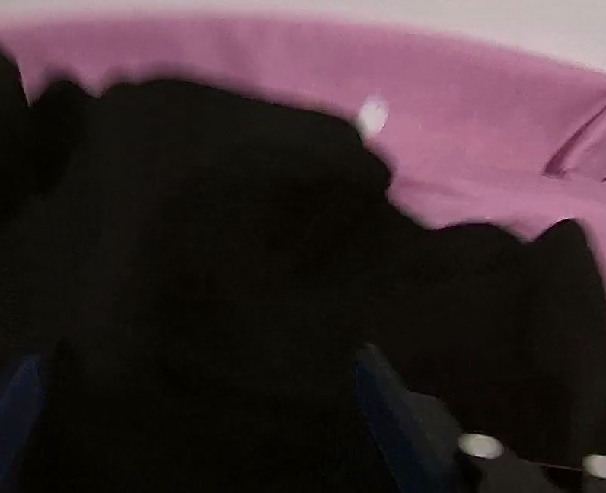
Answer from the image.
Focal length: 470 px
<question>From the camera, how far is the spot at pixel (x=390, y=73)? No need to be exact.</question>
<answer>Roughly 0.31 metres from the viewpoint.</answer>
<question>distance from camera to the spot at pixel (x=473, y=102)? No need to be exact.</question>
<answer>It's roughly 0.31 metres from the lens.</answer>
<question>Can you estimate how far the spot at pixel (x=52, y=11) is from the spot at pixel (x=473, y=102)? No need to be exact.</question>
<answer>roughly 0.35 metres</answer>
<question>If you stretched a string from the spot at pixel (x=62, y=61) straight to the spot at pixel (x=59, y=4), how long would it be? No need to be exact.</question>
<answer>I get 0.05 metres.</answer>
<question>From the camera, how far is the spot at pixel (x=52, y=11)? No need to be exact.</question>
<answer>Looks like 0.33 metres.</answer>
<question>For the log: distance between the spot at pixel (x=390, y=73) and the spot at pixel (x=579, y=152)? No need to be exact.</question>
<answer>They're about 0.16 metres apart.</answer>
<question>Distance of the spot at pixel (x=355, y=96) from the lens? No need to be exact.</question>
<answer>It's about 0.33 metres away.</answer>
